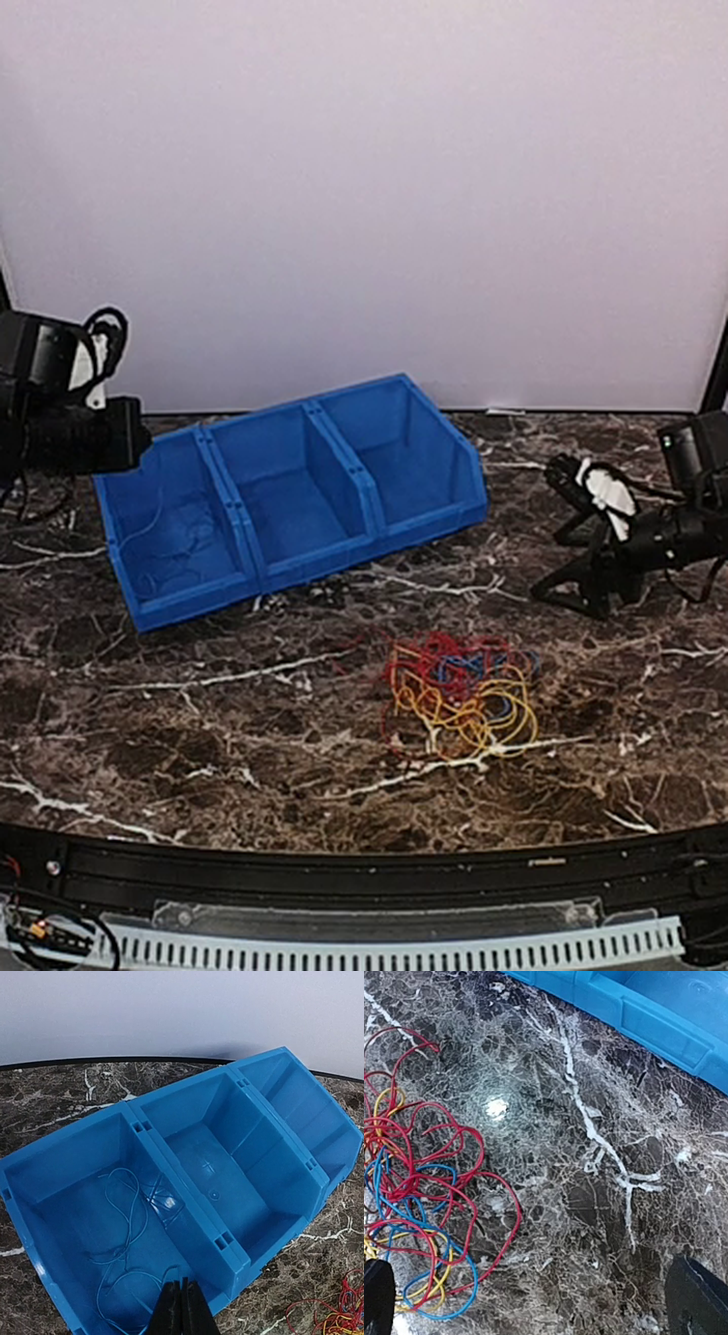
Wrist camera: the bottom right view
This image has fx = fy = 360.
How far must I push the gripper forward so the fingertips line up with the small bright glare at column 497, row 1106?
17.8 centimetres.
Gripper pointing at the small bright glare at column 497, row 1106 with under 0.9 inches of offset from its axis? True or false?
False.
